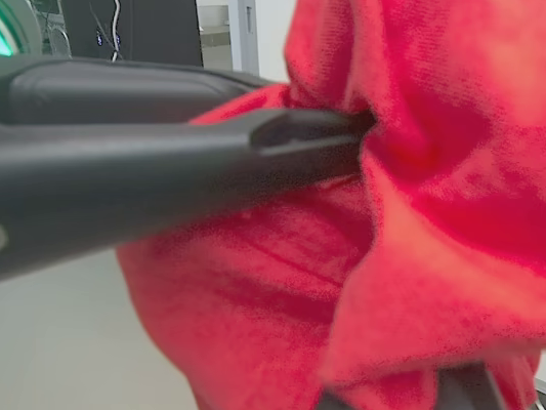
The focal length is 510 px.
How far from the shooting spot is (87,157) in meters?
0.076

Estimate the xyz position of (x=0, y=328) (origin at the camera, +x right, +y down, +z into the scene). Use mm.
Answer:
(-459, 217, 991)

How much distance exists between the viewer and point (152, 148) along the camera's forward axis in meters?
0.078

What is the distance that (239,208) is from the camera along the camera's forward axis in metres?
0.083

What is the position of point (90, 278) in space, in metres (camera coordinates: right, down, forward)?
(-0.350, 0.148, 1.107)

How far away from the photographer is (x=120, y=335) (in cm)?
93.4

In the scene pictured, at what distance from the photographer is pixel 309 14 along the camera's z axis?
0.087m

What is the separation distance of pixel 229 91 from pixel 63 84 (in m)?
0.028

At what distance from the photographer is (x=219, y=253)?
0.312 ft

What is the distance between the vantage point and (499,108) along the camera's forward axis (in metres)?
0.060

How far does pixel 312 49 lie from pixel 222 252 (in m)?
0.038

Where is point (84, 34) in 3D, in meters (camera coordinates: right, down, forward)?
(-0.558, -0.519, 1.772)

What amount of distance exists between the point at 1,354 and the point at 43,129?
3.195ft

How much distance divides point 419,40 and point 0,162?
57 millimetres

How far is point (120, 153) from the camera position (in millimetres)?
77

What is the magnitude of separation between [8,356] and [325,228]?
3.181 ft

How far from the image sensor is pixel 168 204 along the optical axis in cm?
7.9

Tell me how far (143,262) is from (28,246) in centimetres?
2.4
